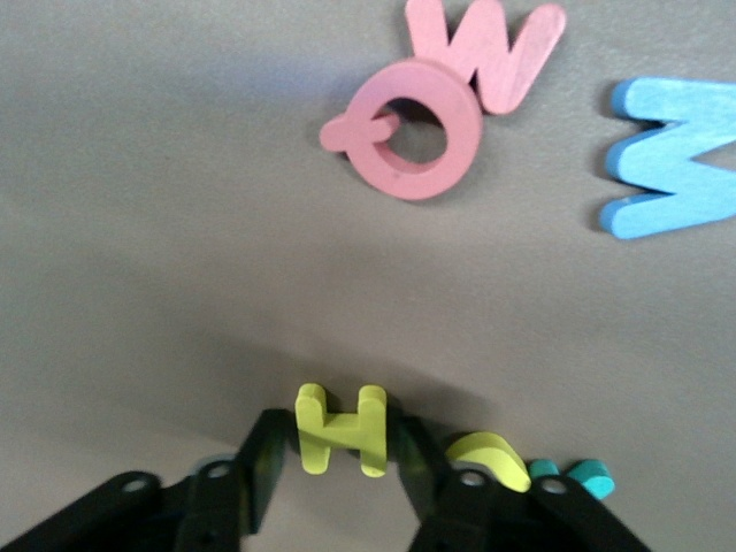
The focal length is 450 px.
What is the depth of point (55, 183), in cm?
12.9
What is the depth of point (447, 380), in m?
0.14
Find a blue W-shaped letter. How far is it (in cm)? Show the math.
Location: (691, 192)
Edges: (668, 78), (668, 230)
Span in the image = 230 - 78 = 152 px
Actual span ~ 3.6 cm
Depth = focal length * actual span / span in the image = 450 * 3.6 / 152 = 10.7 cm
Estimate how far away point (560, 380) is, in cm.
13.9
